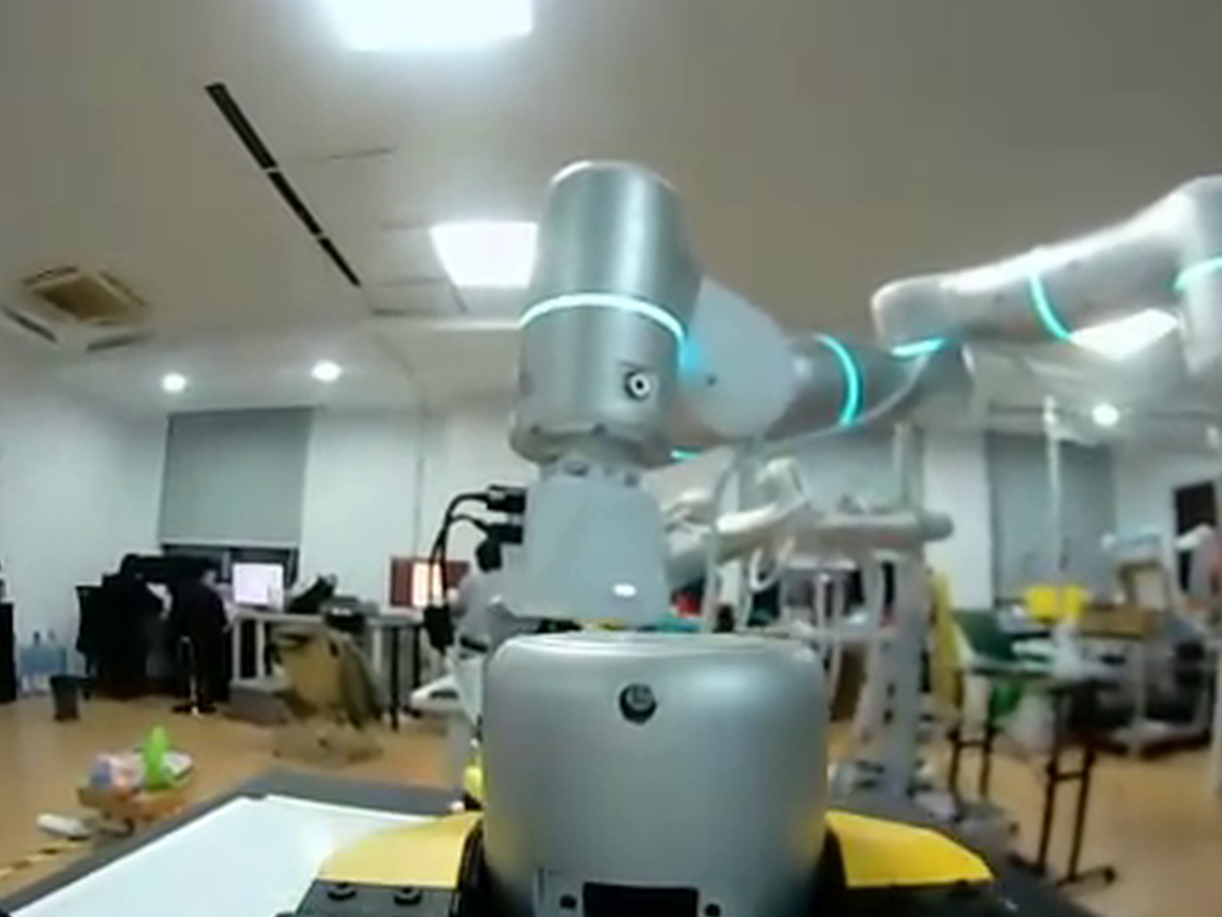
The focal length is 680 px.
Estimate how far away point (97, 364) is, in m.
3.54
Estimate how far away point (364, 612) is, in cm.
433.0
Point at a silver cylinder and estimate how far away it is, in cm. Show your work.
Location: (618, 272)
Endpoints: (528, 303), (682, 330)
Size in pixels = √((682 − 528)² + (330 − 303)²) = 156 px
Physical size ≈ 9.1 cm
Depth = focal length × physical size ÷ size in pixels = 680 × 9.1 ÷ 156 = 39.7 cm
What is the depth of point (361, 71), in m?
1.69
